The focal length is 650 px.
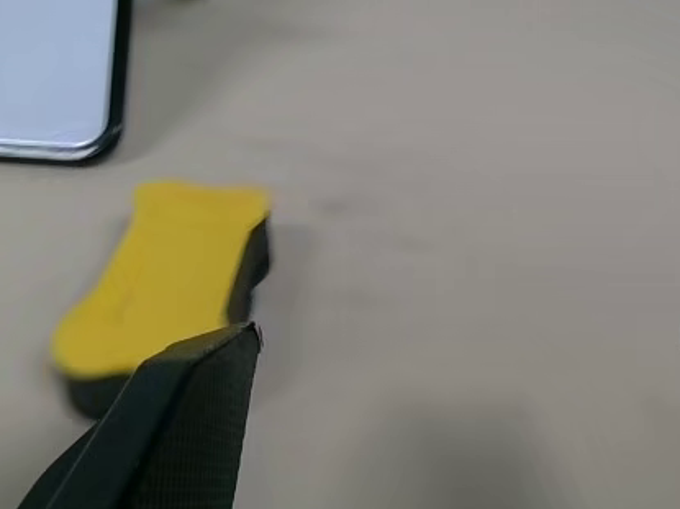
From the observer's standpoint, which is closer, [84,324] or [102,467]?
[102,467]

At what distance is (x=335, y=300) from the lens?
18.4 cm

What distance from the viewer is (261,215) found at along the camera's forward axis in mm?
178

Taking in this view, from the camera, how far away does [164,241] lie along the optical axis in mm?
171

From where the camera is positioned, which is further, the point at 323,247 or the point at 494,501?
the point at 323,247

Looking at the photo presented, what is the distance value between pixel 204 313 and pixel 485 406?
71 mm

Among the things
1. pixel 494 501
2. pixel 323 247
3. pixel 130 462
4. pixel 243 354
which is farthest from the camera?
pixel 323 247

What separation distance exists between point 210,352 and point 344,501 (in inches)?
2.56

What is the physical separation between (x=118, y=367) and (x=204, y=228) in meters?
0.05

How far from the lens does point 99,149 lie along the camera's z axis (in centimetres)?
22.8

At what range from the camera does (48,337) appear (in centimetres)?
17.4

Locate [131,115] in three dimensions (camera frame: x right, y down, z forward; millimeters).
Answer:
(-76, -51, 249)

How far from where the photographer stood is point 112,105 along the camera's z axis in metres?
0.23

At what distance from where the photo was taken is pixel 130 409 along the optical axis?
0.07m

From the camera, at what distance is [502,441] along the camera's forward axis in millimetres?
147

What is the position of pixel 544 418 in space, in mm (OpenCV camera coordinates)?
(50, 40, 152)

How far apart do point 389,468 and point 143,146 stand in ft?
0.49

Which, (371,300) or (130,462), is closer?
(130,462)

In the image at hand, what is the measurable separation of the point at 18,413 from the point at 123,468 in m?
0.11

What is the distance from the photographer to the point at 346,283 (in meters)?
0.19

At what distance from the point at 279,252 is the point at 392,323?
0.145 feet

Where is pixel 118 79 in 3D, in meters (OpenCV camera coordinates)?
(-0.075, -0.060, 0.232)

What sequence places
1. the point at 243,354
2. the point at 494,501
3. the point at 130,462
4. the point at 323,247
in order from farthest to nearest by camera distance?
1. the point at 323,247
2. the point at 494,501
3. the point at 243,354
4. the point at 130,462
